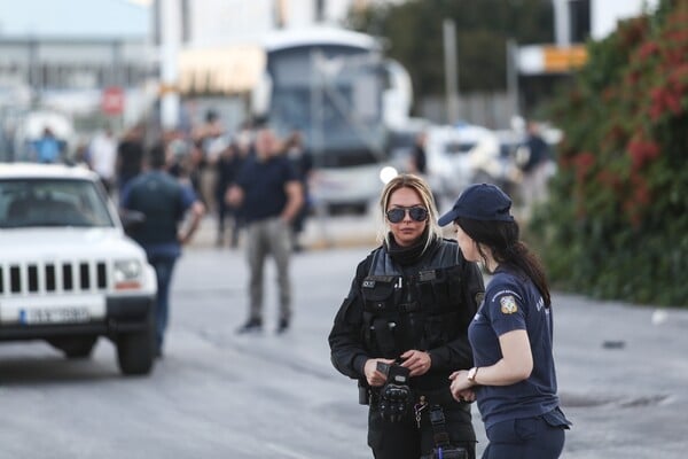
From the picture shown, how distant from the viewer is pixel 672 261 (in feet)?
64.2

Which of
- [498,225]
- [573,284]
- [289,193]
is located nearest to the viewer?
[498,225]

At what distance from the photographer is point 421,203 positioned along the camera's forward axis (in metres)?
7.05

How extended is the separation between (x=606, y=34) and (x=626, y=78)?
1681mm

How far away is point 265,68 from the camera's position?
142 feet

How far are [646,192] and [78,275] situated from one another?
770 centimetres

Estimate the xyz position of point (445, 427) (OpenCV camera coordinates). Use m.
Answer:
(0.38, 0.74, 6.91)

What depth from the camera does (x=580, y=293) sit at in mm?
21469

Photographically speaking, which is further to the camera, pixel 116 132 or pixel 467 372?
pixel 116 132

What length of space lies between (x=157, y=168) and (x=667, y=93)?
5922 millimetres

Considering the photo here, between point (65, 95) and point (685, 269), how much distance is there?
25.8 m

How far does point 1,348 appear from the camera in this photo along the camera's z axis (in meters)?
17.4

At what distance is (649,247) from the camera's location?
20.2m

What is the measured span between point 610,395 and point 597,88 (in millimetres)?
9676

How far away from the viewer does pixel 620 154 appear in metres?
21.0

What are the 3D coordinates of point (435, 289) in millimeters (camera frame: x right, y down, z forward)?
(343, 227, 6949)

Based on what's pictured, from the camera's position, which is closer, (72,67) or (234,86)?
(72,67)

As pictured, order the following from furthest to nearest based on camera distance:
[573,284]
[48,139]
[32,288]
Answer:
[48,139] > [573,284] > [32,288]

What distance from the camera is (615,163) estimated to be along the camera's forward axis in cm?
2059

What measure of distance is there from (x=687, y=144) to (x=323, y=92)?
72.7 ft

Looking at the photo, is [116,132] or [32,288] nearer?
[32,288]

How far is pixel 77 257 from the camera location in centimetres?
1431

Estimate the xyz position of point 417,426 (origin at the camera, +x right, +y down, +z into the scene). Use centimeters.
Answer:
(28, 74, 693)
